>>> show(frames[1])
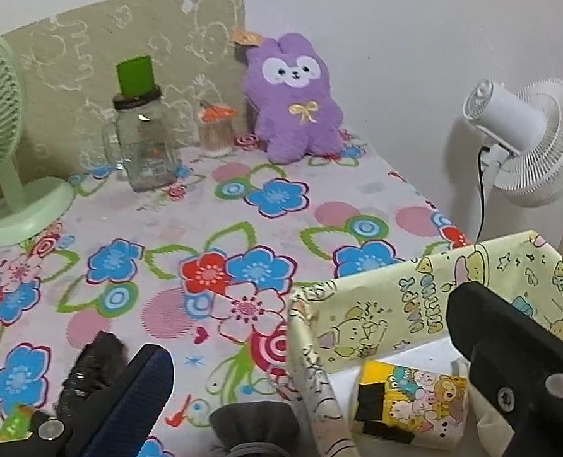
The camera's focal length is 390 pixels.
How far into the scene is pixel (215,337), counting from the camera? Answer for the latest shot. Roughly 0.328m.
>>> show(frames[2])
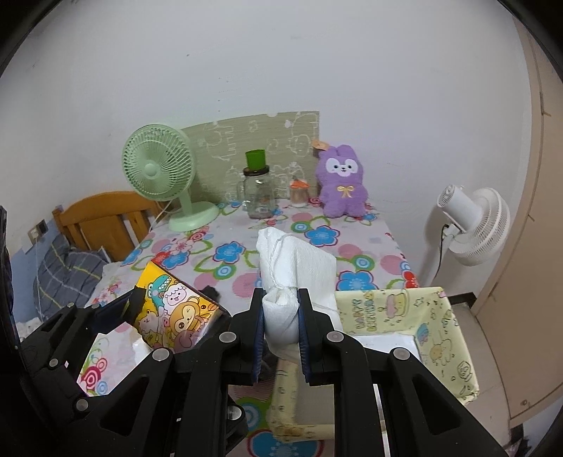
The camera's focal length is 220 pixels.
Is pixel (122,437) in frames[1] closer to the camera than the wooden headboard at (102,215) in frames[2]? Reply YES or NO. YES.
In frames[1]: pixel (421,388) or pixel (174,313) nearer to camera Pixel (421,388).
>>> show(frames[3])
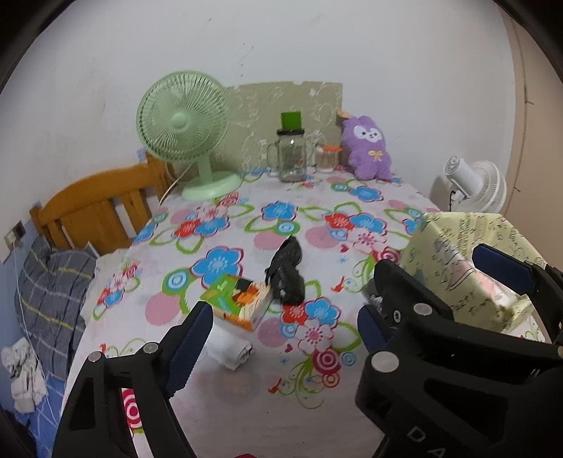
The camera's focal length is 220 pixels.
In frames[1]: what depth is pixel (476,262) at Roughly 0.246m.
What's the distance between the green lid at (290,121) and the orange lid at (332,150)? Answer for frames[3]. Roughly 0.149m.
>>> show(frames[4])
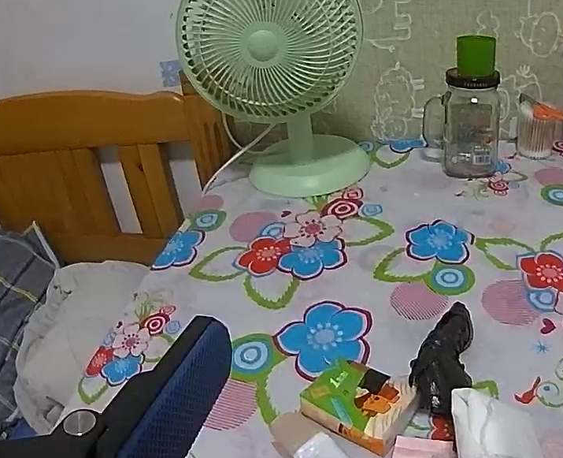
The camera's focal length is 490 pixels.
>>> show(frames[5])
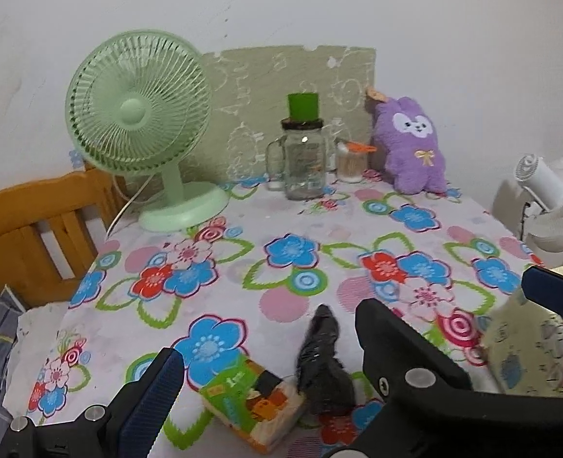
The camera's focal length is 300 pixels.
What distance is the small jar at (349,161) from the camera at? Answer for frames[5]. Roughly 0.579m.
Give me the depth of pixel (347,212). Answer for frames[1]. Roughly 0.466m.
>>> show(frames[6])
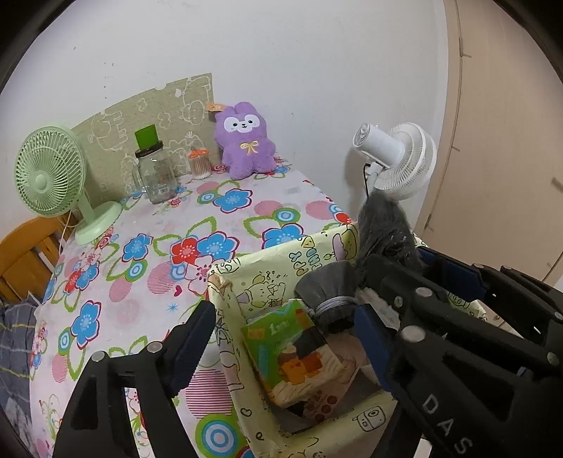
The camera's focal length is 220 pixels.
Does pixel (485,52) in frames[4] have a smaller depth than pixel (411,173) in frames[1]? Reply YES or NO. YES.
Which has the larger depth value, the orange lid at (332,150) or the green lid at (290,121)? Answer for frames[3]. The orange lid.
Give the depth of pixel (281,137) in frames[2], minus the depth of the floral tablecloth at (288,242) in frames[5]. 0.192m.
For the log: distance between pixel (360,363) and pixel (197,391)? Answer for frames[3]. Roughly 0.166m.
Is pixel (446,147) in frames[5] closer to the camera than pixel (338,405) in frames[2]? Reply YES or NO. NO.
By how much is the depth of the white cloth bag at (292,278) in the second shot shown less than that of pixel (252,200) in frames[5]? 0.433m.
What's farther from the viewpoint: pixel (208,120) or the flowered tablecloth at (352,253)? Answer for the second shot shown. Pixel (208,120).
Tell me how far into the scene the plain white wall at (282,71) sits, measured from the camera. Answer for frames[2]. Roughly 0.491m.
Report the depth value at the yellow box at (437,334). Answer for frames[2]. Roughly 0.198m.
